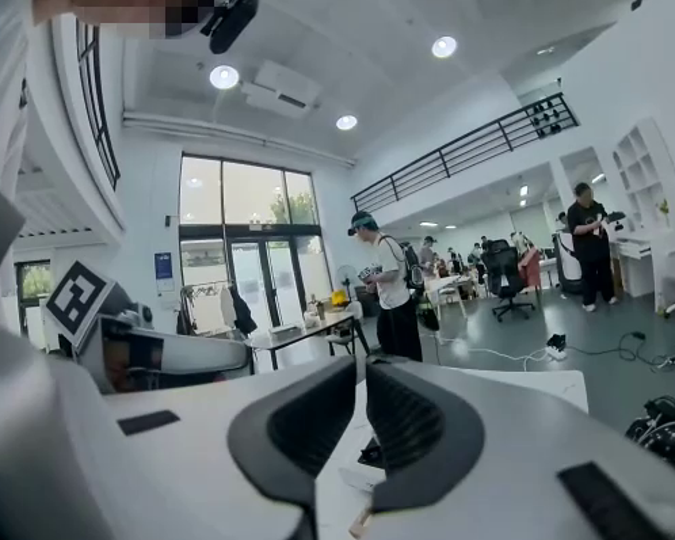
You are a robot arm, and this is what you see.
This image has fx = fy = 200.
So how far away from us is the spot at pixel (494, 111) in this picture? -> 109.0 in
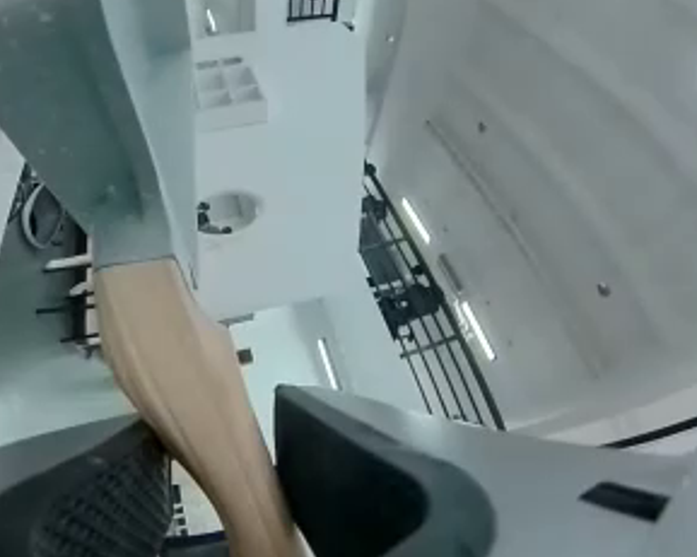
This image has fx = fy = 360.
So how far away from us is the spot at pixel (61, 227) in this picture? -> 76.7 in
